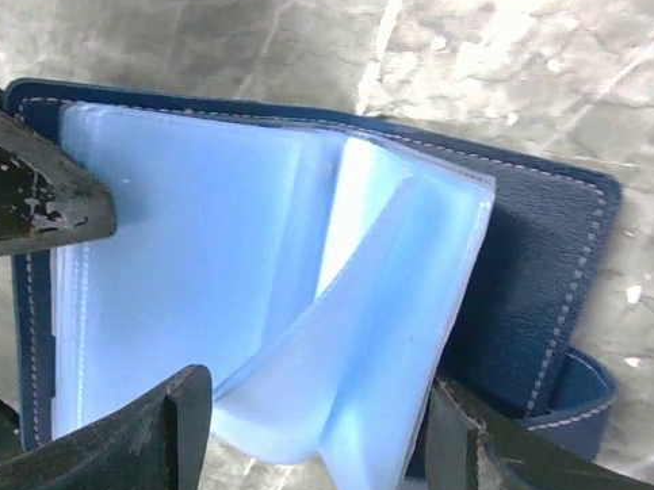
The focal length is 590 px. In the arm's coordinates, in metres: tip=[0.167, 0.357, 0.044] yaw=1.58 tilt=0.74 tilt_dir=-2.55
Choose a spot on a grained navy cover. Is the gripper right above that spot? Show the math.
Grained navy cover: pixel (545, 259)
Going straight down, the gripper lands at: (322, 377)
Offset right in the image ≈ 0.048 m
Offset up in the image ≈ 0.031 m
Image right, in the arm's axes = (cos(yaw), sin(yaw)) = (cos(1.58), sin(1.58)) = (-0.009, 1.000)
Image up, in the arm's axes = (-sin(yaw), cos(yaw)) = (-1.000, -0.009)
Move = offset right * image right + offset up * image up = 0.048 * (-0.009, 1.000) + 0.031 * (-1.000, -0.009) = (-0.031, 0.048) m
Goal = tip + move = (0.167, 0.357) + (-0.031, 0.048) = (0.136, 0.405) m
Distance to move = sqrt((-0.031)^2 + 0.048^2) = 0.057 m
Lined up (within 0.02 m)? 0.057 >= 0.02, so no
